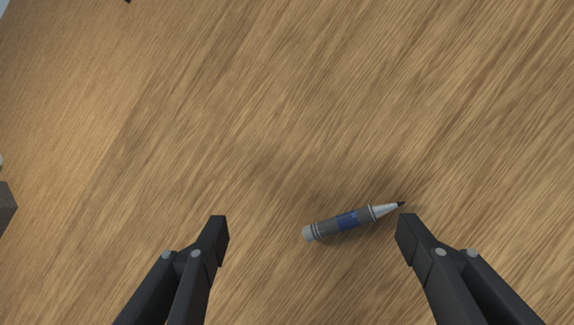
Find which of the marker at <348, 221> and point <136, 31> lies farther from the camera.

point <136, 31>

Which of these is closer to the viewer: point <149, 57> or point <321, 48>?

point <321, 48>

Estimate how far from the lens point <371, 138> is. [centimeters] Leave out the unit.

28.1

